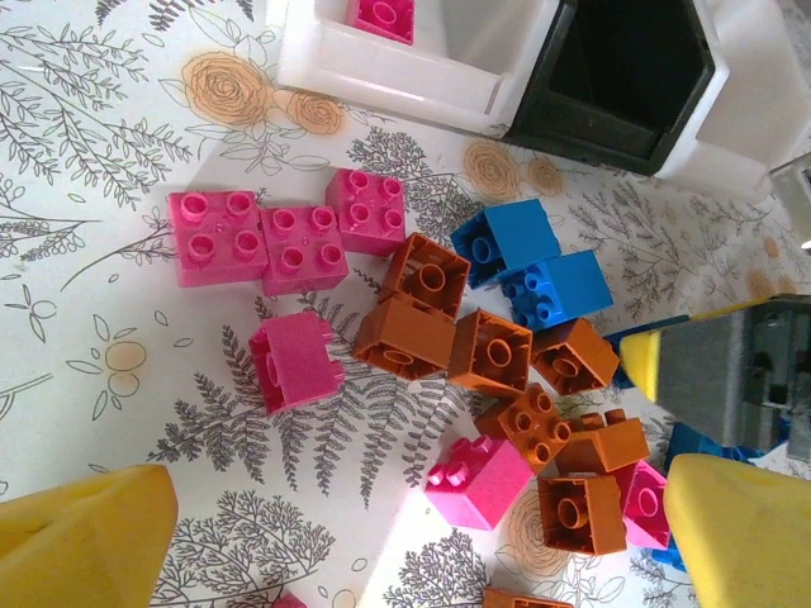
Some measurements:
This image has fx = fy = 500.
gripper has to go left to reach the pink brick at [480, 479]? nope
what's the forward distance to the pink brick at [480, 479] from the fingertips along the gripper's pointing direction That'd be 7.3 centimeters.
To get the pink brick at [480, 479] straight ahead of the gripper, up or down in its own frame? Move the gripper down.
